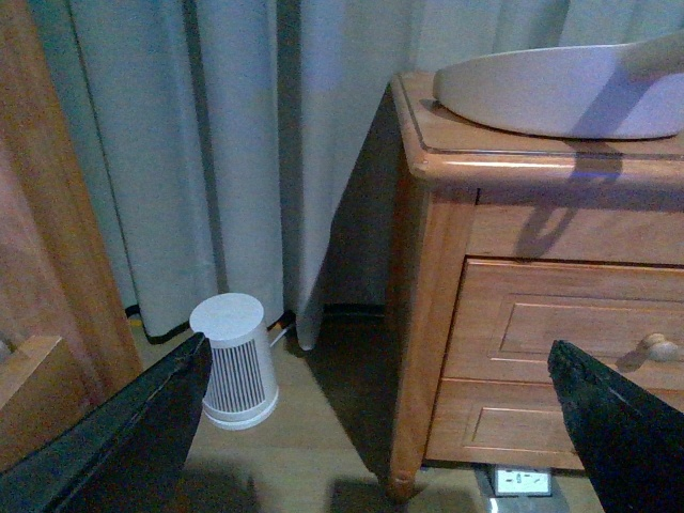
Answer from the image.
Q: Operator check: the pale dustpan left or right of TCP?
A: right
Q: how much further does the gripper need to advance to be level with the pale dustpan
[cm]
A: 24.7 cm
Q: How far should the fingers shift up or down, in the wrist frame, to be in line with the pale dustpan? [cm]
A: 2.4 cm up
